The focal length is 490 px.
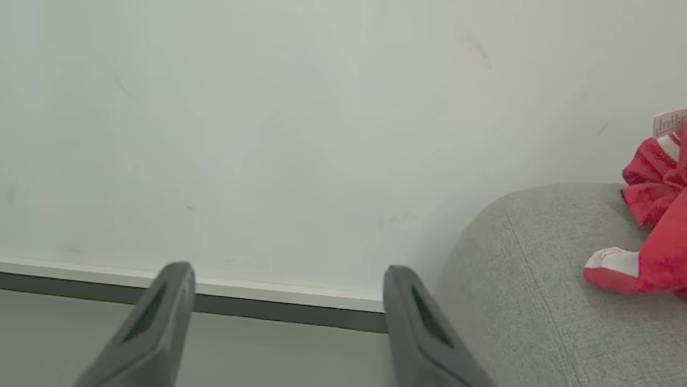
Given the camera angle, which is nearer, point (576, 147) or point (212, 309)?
point (576, 147)

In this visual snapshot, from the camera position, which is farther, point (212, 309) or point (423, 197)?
point (212, 309)

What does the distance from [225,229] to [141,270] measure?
17.0 cm

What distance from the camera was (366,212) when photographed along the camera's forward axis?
2.183 feet

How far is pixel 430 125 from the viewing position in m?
0.60

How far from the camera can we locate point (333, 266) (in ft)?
2.33

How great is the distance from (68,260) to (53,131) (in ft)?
0.73

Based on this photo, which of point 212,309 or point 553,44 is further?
point 212,309

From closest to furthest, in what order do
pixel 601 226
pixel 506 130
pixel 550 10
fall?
pixel 601 226
pixel 550 10
pixel 506 130

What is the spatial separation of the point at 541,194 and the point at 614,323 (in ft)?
0.59

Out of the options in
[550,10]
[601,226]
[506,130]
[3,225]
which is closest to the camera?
[601,226]

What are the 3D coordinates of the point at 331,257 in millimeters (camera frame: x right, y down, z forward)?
(-19, 93, 702)

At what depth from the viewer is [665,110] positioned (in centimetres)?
58.0

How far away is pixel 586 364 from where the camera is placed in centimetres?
28.7

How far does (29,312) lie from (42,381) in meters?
0.17

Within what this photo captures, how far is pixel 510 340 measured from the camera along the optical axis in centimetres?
34.1

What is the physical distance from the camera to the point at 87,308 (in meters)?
0.74

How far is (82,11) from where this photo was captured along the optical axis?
563mm

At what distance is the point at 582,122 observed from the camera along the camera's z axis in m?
0.59

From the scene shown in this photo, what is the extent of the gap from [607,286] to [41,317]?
78.2 cm

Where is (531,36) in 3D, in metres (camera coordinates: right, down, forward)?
(0.198, -0.166, 0.553)

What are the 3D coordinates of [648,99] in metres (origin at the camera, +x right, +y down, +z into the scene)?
(0.336, -0.103, 0.576)

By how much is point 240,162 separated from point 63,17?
0.886 feet
